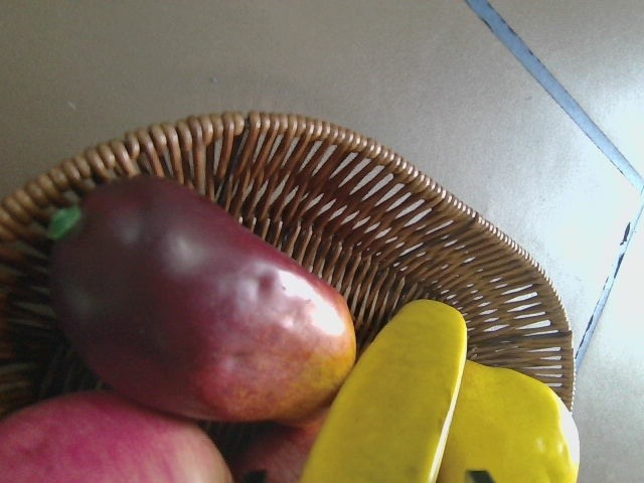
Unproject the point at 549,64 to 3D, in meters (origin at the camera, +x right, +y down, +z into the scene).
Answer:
(0.134, -0.103, 0.274)

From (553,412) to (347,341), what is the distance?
0.427 ft

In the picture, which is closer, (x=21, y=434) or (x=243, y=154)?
(x=21, y=434)

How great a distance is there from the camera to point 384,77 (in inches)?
8.56

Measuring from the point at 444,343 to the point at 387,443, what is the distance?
4.4 cm

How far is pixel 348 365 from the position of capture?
15.8 centimetres

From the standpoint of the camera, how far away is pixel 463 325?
6.78 inches

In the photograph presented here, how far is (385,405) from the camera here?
5.27 inches

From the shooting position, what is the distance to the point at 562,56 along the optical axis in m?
0.278

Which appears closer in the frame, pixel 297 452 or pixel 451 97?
pixel 297 452

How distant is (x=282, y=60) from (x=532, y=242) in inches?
7.72

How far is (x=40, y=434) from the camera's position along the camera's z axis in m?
0.117

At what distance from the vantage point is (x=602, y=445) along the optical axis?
0.384m

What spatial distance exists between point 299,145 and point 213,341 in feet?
0.228

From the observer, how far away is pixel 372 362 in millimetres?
150

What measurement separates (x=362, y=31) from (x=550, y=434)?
0.664ft

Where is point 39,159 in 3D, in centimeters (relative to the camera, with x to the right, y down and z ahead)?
(-9.4, -2.7, 15.4)

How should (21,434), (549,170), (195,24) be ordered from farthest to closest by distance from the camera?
(549,170) > (195,24) > (21,434)

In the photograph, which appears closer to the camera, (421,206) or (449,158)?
(421,206)

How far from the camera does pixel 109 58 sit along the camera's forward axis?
159mm

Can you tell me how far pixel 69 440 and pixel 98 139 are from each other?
9.8 centimetres

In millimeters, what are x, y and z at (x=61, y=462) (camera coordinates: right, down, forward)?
(-63, 53, 111)

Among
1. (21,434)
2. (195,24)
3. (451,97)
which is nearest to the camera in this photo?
(21,434)
